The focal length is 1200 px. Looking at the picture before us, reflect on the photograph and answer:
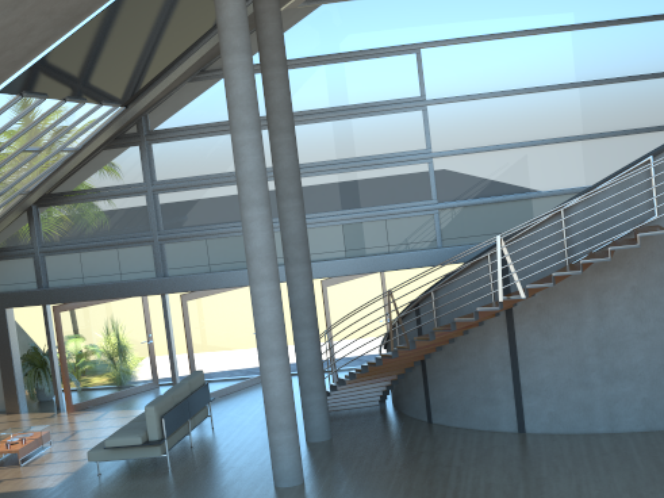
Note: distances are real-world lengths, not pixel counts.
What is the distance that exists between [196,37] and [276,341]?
6.06 meters

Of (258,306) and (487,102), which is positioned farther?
(487,102)

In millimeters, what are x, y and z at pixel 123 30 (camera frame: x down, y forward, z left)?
(-2867, 15824, 2734)

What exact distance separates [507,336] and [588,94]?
617 centimetres

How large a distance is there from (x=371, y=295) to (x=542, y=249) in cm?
782

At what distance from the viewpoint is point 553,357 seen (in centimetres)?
1568

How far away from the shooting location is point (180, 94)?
21068mm

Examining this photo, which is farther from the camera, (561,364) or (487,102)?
(487,102)

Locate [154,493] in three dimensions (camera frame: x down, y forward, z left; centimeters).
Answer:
(310, 1520, 225)

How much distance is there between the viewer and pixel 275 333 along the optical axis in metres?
14.6

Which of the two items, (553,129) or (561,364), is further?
(553,129)

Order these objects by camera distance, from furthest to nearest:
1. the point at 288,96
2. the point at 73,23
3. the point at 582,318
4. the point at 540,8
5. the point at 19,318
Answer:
the point at 19,318 → the point at 540,8 → the point at 288,96 → the point at 582,318 → the point at 73,23

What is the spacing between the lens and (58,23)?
14123mm

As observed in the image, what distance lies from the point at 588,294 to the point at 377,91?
259 inches

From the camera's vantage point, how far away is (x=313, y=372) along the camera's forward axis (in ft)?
55.6

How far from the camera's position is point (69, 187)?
71.5ft

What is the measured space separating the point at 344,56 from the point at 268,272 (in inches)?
275

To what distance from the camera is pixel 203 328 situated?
69.8 feet

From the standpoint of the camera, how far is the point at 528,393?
1594cm

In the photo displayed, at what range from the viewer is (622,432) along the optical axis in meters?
15.4

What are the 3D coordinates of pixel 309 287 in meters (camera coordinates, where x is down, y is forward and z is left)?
(0.54, 16.91, 0.32)

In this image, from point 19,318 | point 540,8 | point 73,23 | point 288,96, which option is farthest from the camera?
point 19,318

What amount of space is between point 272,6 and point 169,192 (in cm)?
559
